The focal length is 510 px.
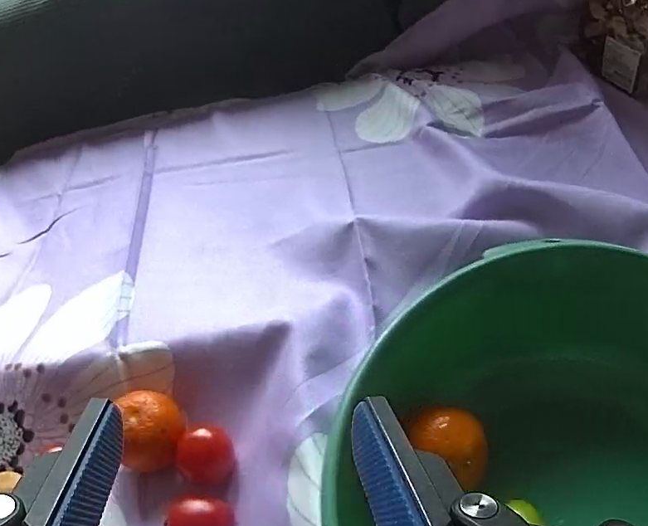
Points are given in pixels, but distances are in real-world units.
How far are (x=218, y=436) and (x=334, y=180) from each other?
226 mm

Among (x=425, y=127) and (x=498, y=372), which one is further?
(x=425, y=127)

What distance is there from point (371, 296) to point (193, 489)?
145 millimetres

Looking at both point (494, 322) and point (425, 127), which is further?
point (425, 127)

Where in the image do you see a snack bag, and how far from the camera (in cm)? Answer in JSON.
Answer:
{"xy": [626, 40], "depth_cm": 42.4}

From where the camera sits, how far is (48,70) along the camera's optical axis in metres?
0.502

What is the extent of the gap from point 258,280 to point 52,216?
0.230 m

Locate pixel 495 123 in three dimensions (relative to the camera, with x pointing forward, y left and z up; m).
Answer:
(0.410, -0.149, 0.118)

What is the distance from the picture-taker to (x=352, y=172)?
0.394 m

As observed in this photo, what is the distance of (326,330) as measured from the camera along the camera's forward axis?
26.9 cm

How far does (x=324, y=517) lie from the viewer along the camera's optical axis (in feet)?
0.476

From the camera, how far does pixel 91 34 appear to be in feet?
1.616

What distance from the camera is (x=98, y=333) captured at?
10.87 inches

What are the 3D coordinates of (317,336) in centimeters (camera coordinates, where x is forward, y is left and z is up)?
(26.3, 0.3, -3.8)

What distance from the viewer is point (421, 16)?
520 millimetres

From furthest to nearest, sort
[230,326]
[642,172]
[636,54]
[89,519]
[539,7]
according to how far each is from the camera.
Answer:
[539,7] → [636,54] → [642,172] → [230,326] → [89,519]

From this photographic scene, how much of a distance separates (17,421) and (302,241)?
0.704 feet

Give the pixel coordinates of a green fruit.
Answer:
(524, 511)

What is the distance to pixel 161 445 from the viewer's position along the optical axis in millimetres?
226
